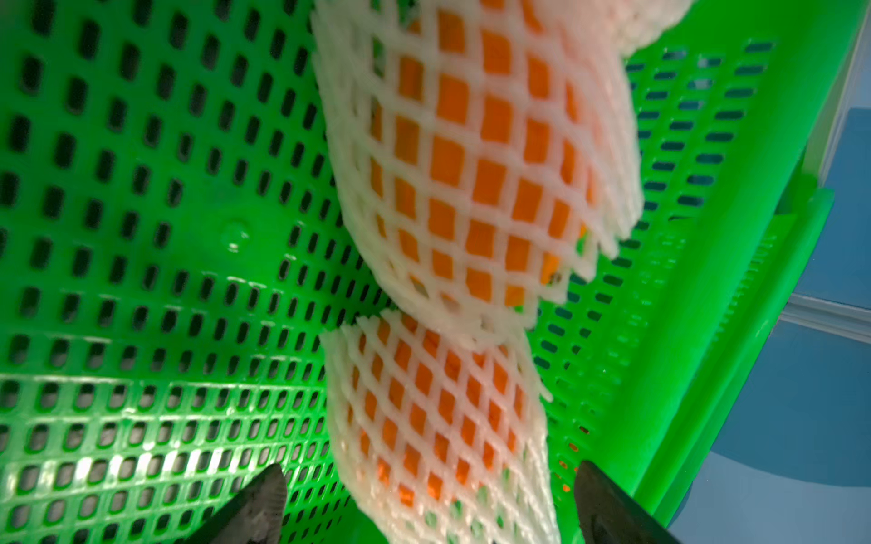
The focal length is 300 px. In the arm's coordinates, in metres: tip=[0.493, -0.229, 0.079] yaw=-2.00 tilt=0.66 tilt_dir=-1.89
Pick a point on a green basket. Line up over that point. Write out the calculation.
Green basket: pixel (183, 265)
Going straight down, the gripper lands at: (430, 462)
Gap right in the image ≈ -0.046 m
Gap up in the image ≈ 0.056 m
Image right, in the arm's axes = (cos(yaw), sin(yaw)) = (cos(-2.00), sin(-2.00)) = (-0.416, -0.909)
Image up, in the arm's axes = (-sin(yaw), cos(yaw)) = (0.909, -0.416)
Move = gap right × image right + gap up × image up = -0.046 × (-0.416, -0.909) + 0.056 × (0.909, -0.416) = (0.070, 0.019) m
Goal = tip + move = (0.493, -0.229) + (0.070, 0.019) = (0.563, -0.210) m
Distance to move = √(0.070² + 0.019²) = 0.073 m
Lined up to begin with (within 0.02 m)? 0.073 ≥ 0.02, so no
